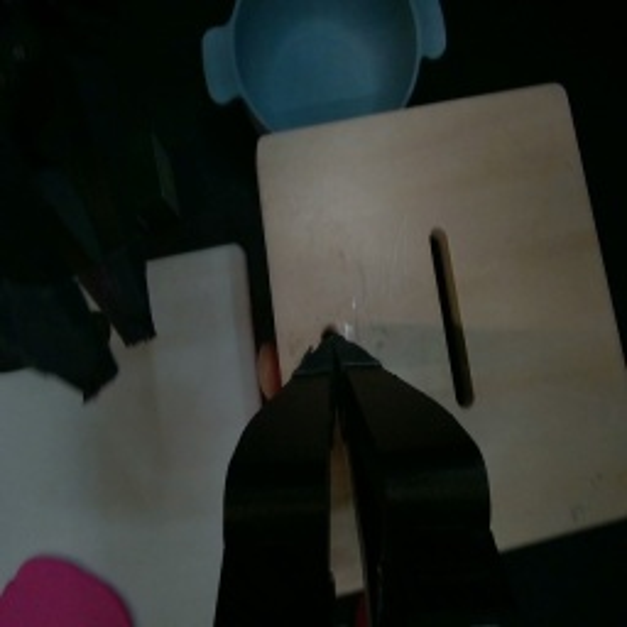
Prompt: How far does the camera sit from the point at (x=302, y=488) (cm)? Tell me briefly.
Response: Approximately 7.2 cm.

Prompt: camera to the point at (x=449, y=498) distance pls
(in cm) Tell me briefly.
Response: It's roughly 7.1 cm from the lens.

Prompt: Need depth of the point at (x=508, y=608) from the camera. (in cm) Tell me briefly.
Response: I'd estimate 6.3 cm.

